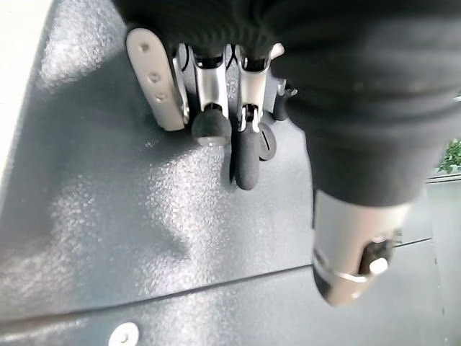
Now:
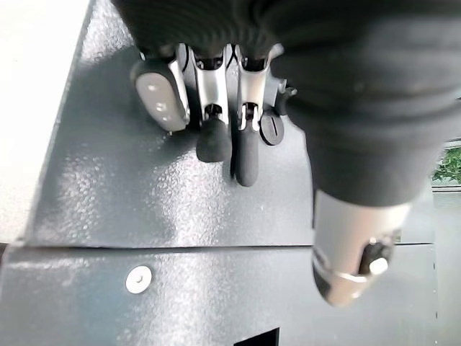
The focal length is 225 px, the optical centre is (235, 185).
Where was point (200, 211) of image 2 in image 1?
[192, 247]
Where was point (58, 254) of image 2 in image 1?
[23, 325]
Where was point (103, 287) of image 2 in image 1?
out of view
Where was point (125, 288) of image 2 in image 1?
out of view
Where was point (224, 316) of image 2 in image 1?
out of view
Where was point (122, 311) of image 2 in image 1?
out of view
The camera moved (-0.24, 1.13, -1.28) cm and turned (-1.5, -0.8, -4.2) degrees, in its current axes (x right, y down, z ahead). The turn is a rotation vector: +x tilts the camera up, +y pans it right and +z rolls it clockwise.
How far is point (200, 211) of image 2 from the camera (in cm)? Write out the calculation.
Match in image 1: (192, 247)
Lens distortion: small
Corrected for the turn = (192, 247) rotated by (1.5, 0.8, 4.2) degrees = (191, 237)
Disparity in y = 237 − 211 = 26 px
Pixels from centre = 237 − 185 = 52 px
Depth = (focal length × move down − pixels from centre × move ahead) ÷ disparity = (225 × 1.13 − 52 × (-1.28)) ÷ 26 = (254.25 − (-66.56)) ÷ 26 = 320.81 ÷ 26 = 12.3 cm
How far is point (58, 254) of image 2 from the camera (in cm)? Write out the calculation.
Match in image 1: (23, 325)
Lens distortion: small
Corrected for the turn = (23, 325) rotated by (1.5, 0.8, 4.2) degrees = (23, 300)
Disparity in y = 300 − 254 = 46 px
Pixels from centre = 300 − 185 = 115 px
Depth = (focal length × move down − pixels from centre × move ahead) ÷ disparity = (225 × 1.13 − 115 × (-1.28)) ÷ 46 = (254.25 − (-147.2)) ÷ 46 = 401.45 ÷ 46 = 8.7 cm
